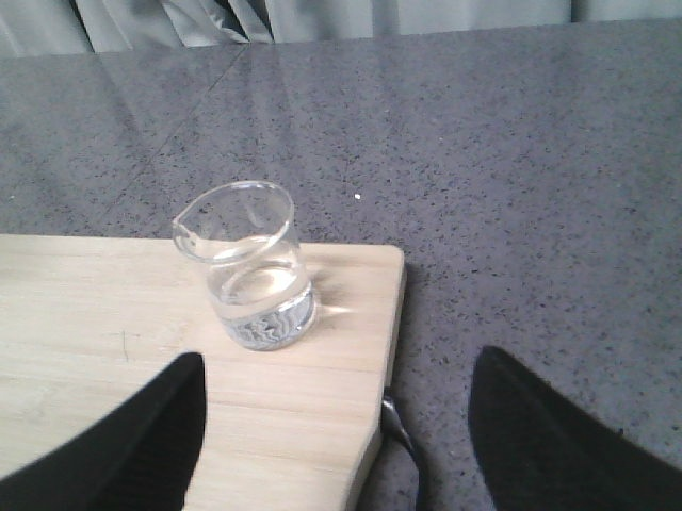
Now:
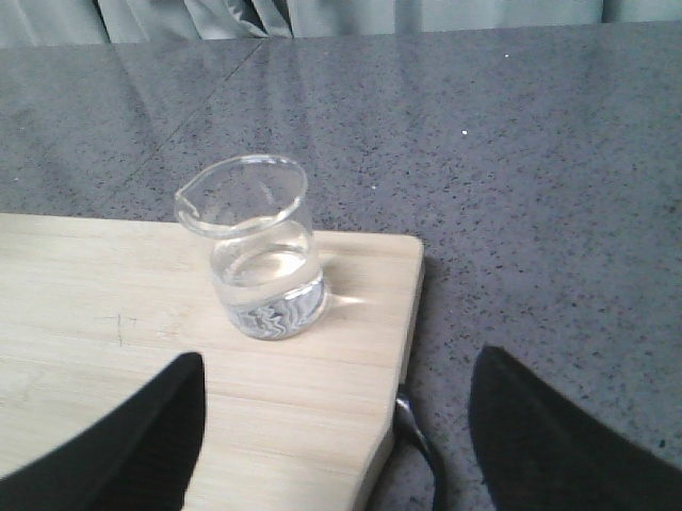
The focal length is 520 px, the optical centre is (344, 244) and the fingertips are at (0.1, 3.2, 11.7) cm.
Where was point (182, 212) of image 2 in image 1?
[179, 237]
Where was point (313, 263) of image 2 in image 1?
[303, 277]
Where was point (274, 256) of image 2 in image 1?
[266, 272]
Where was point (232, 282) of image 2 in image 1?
[229, 301]
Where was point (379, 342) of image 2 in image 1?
[366, 349]
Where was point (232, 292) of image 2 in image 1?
[229, 309]
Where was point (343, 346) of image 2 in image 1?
[333, 354]
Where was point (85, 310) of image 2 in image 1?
[91, 328]
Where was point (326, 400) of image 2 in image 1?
[318, 405]
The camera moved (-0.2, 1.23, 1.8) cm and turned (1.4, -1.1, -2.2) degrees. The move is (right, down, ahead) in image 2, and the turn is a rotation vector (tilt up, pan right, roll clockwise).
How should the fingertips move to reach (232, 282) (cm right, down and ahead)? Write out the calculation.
In image 1: (229, 301)
Lens distortion: small
Corrected for the turn = (229, 301) rotated by (-1.4, 1.1, 2.2) degrees = (237, 309)
Disparity in y = 309 - 282 = 27 px
Pixels from centre = 309 - 244 = 65 px
Depth = (focal length * move down - pixels from centre * move ahead) / disparity = (520 * 1.23 - 65 * 1.8) / 27 = (639.6 - 117) / 27 = 522.6 / 27 = 19.4 cm
Right of the camera = (x - centre x) * depth / focal length = (232 - 344) * 19.4 / 520 = -4.2 cm
Down from the camera = (y - centre y) * depth / focal length = (282 - 244) * 19.4 / 520 = 1.4 cm
From the fingertips = (right, down, depth) - fingertips = (-4.2, 1.4, 19.4) - (0.1, 3.2, 11.7) = (-4.3, -1.8, 7.7) cm
Is that point where the fingertips would close? no
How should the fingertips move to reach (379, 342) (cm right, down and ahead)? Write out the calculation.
In image 1: (366, 349)
Lens distortion: small
Corrected for the turn = (366, 349) rotated by (-1.4, 1.1, 2.2) degrees = (372, 363)
Disparity in y = 363 - 342 = 21 px
Pixels from centre = 363 - 244 = 119 px
Depth = (focal length * move down - pixels from centre * move ahead) / disparity = (520 * 1.23 - 119 * 1.8) / 21 = (639.6 - 214.2) / 21 = 425.4 / 21 = 20.3 cm
Right of the camera = (x - centre x) * depth / focal length = (379 - 344) * 20.3 / 520 = 1.4 cm
Down from the camera = (y - centre y) * depth / focal length = (342 - 244) * 20.3 / 520 = 3.8 cm
From the fingertips = (right, down, depth) - fingertips = (1.4, 3.8, 20.3) - (0.1, 3.2, 11.7) = (1.3, 0.6, 8.6) cm
Is that point where the fingertips would close? no
